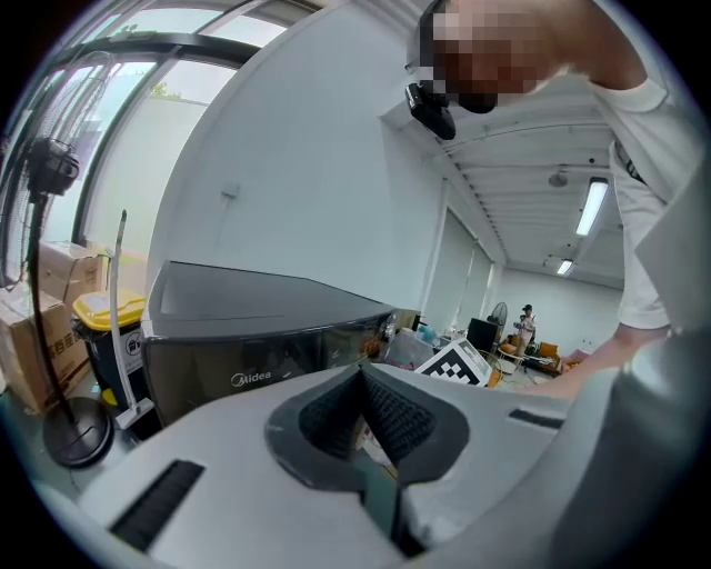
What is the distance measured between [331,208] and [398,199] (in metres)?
0.701

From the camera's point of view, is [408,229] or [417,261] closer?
[408,229]

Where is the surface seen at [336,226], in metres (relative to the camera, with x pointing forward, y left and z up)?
(1.162, 0.148, 0.402)

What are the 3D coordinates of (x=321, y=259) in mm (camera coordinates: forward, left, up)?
(1150, 246, 158)

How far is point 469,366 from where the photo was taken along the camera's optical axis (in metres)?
0.155

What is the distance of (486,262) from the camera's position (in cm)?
382.4

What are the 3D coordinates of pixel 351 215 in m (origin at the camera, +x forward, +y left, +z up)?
(1.216, 0.039, 0.508)

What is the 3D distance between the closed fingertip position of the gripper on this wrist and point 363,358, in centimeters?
29.6

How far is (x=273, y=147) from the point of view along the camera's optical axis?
82.0cm

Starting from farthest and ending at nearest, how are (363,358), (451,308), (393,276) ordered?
(451,308) > (393,276) > (363,358)

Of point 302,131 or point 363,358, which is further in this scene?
point 302,131

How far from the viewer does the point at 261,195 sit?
33.72 inches

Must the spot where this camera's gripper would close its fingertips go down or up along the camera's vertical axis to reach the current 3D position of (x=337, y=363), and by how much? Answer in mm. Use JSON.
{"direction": "down", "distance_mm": 93}

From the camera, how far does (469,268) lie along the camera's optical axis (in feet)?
10.360

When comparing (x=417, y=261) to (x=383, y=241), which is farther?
(x=417, y=261)

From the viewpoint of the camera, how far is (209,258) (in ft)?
2.497

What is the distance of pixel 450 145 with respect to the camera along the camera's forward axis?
1.453m

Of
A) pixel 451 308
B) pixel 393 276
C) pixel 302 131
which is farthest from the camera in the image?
pixel 451 308

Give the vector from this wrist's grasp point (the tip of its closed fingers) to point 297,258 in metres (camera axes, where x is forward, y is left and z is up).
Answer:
(0.945, 0.397, 0.209)

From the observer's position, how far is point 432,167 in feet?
5.517

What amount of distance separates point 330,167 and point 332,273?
776 millimetres

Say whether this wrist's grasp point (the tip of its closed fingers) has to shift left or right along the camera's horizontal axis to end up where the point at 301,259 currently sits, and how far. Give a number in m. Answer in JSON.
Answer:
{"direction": "left", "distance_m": 0.373}

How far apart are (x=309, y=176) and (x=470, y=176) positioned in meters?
2.204

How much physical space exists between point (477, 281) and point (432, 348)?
10.856 feet

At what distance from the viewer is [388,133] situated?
1253mm

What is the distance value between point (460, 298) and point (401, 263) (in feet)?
7.692

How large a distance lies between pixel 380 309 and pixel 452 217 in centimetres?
272.4
